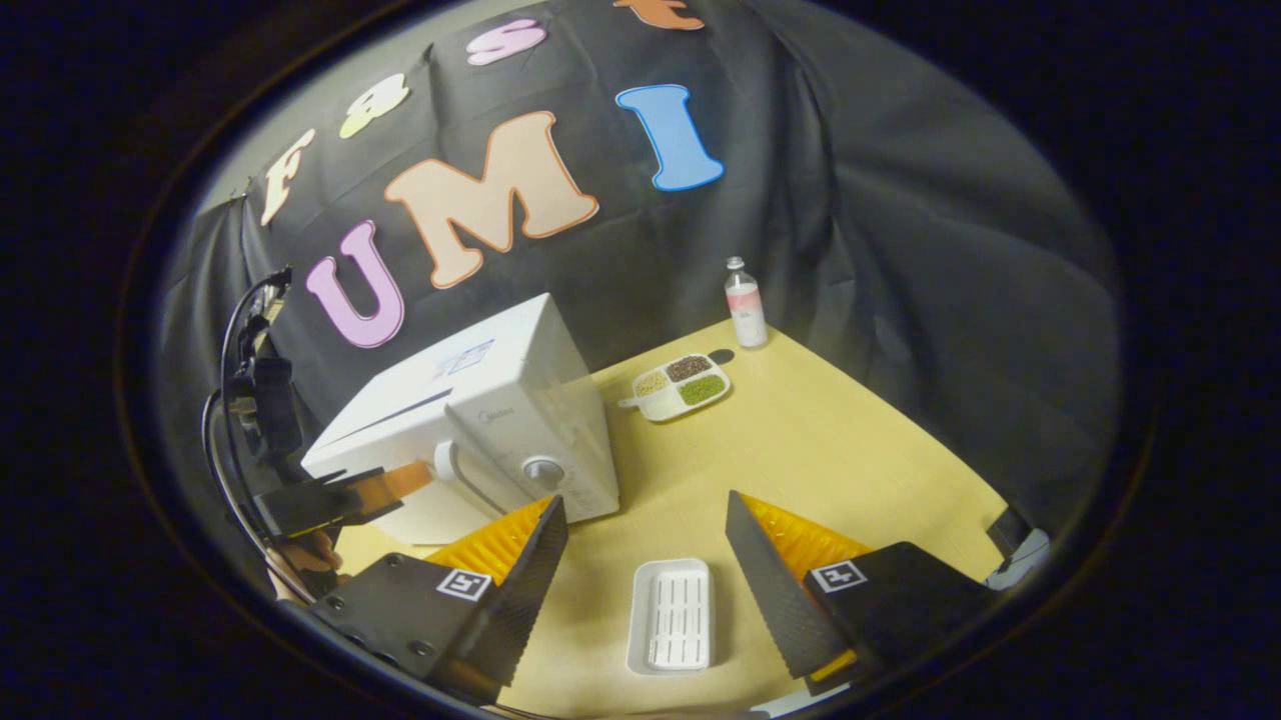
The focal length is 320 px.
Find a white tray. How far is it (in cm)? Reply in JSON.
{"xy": [661, 406], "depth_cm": 52.2}
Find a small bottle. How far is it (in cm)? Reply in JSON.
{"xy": [741, 286], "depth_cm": 52.5}
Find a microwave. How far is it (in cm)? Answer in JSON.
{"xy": [482, 408], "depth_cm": 24.5}
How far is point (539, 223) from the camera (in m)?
0.520
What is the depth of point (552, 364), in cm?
34.5
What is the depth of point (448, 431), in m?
0.242
